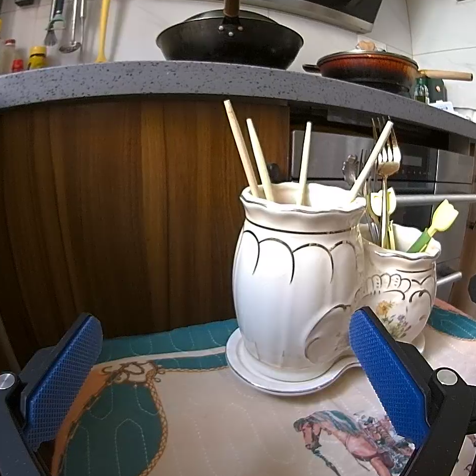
### In camera-relative terms, what left/right, up/down and forward/back movement carries the wooden chopstick at pixel [255, 148] to the position of the white ceramic utensil holder at pixel [297, 268]? Use mm. Use signs: + is right and up and forward.
[19, -83, -52]

### With the gripper camera view in mind, would the white ceramic utensil holder at pixel [297, 268] be wider than 100mm?
no

